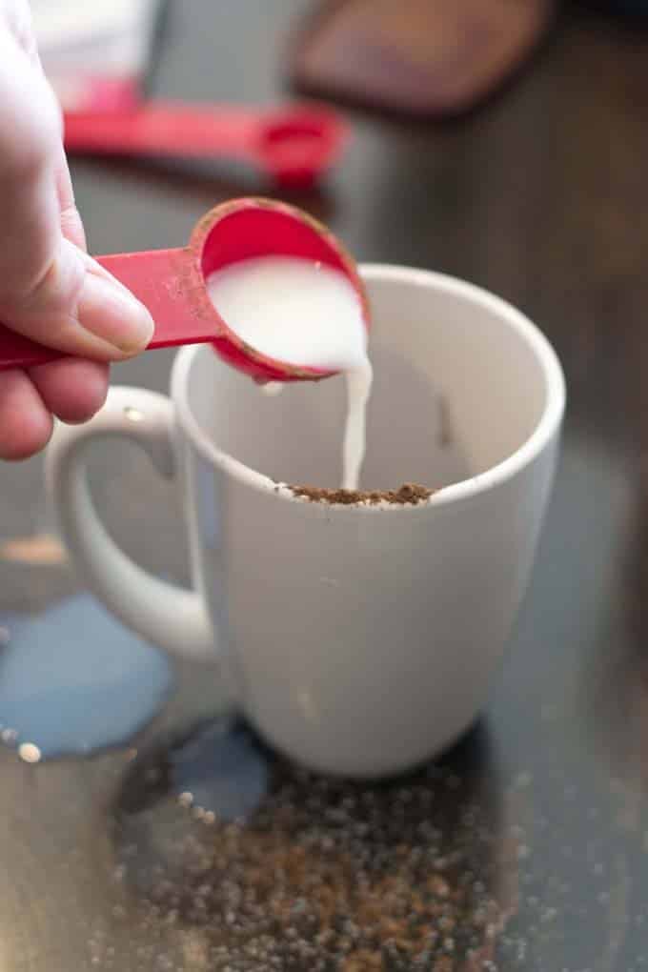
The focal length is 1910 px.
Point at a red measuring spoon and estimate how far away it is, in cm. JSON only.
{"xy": [216, 134], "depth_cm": 63.5}
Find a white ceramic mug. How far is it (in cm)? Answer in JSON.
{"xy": [354, 573], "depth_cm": 40.4}
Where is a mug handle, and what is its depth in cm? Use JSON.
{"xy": [92, 538], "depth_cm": 44.9}
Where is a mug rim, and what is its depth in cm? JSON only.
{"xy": [445, 491], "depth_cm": 39.8}
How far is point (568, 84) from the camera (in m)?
0.70
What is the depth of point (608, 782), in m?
0.45
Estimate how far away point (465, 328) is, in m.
0.45
